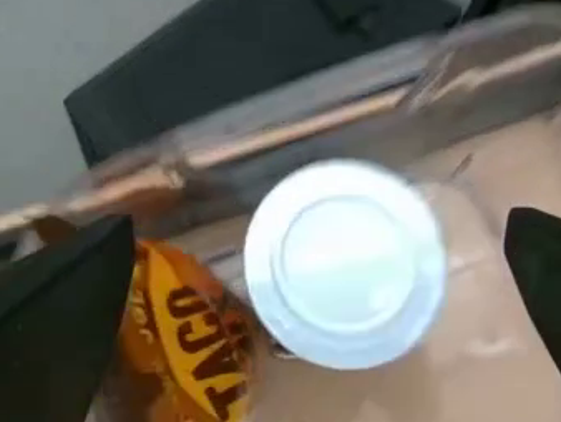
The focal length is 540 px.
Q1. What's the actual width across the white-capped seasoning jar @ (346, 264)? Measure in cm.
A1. Approximately 4.7 centimetres.

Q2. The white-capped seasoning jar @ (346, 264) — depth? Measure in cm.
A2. Approximately 12.1 centimetres.

